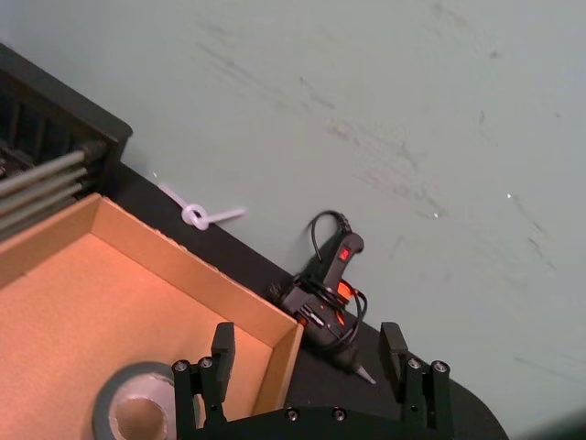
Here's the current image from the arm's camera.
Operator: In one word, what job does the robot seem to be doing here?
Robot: Packing
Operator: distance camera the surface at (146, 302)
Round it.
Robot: ~28 centimetres
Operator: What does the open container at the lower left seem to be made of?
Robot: Brown cardboard
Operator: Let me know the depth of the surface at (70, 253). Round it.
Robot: ~28 centimetres
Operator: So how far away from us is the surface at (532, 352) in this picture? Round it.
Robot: ~38 centimetres
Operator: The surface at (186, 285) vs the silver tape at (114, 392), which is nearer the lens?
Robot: The silver tape at (114, 392)
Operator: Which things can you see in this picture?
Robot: There is an open box with a roll of tape in it, a glue gun with its cord wrapped around it, a knotted white strip, a black rack with metal rods, and black gripper fingers.
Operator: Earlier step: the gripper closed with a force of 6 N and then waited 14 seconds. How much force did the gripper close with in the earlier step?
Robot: The gripper closed with a force of 6 N.
